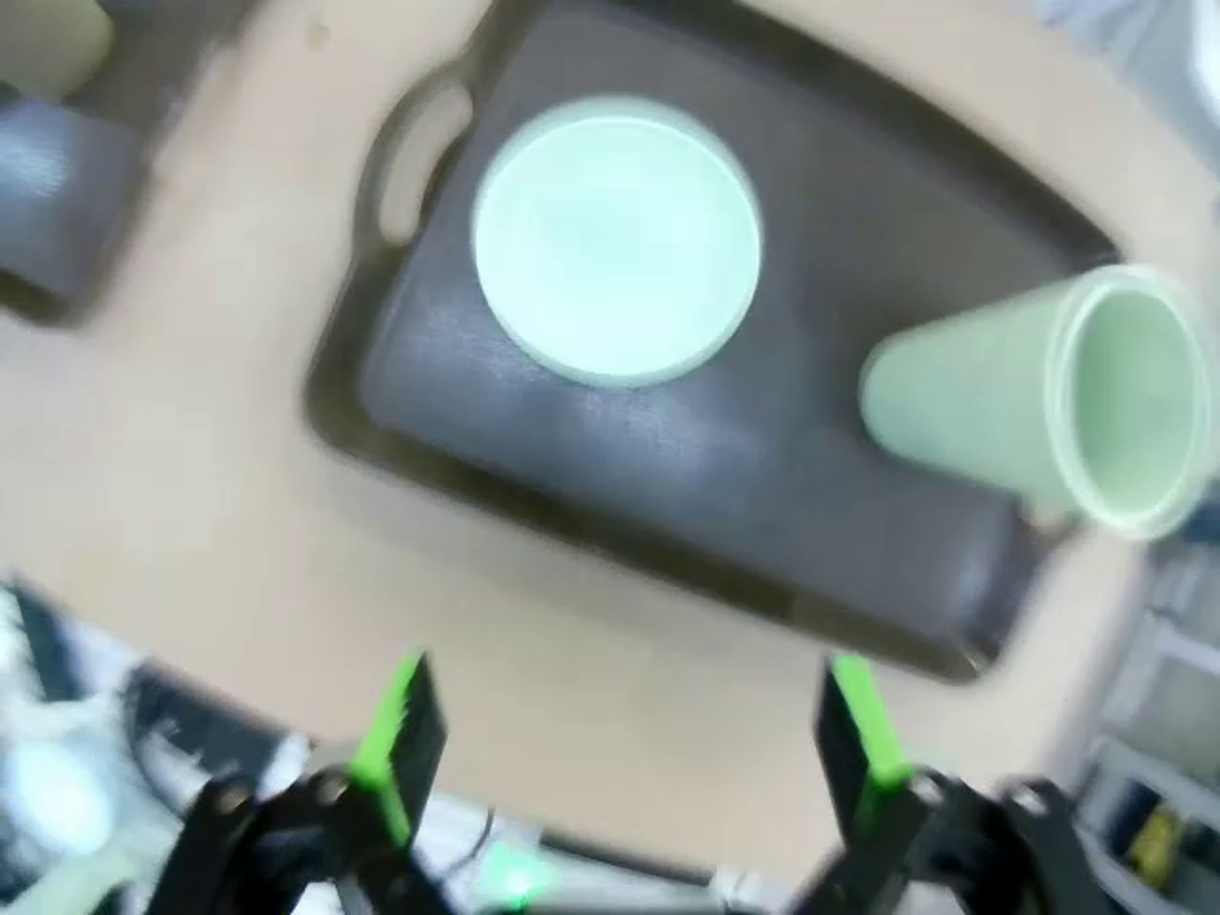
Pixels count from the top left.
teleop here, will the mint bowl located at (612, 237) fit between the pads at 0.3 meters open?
Yes

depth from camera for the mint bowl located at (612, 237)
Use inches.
11.3 inches

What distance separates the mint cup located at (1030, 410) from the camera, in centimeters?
18.7 centimeters

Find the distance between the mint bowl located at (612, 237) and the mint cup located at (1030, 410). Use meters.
0.182 meters

